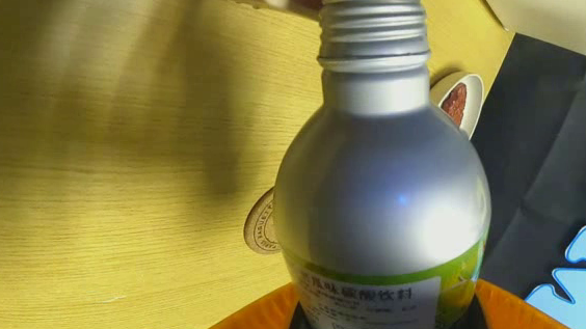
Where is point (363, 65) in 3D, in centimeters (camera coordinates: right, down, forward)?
(1.5, -2.6, 7.4)

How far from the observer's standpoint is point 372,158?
76 mm

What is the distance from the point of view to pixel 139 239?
24.3 centimetres

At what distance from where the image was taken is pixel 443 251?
7.6cm

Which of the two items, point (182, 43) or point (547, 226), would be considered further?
point (547, 226)

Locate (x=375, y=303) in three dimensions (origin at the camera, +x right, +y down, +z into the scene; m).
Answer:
(0.020, 0.044, 0.085)

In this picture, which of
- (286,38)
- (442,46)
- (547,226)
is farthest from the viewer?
(547,226)

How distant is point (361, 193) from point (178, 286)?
0.28m

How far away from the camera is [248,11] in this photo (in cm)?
21.0

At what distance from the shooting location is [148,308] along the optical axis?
0.28m

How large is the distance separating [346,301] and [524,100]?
26.38 inches

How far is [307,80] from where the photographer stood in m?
0.27

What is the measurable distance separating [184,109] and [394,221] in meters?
0.18

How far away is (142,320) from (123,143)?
0.21 meters

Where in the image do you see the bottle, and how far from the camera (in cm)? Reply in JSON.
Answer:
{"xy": [381, 194], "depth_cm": 7.4}

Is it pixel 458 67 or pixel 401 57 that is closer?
pixel 401 57

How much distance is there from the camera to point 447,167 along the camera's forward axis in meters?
0.07

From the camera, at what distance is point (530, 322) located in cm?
8.2

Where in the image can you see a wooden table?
(64, 173)
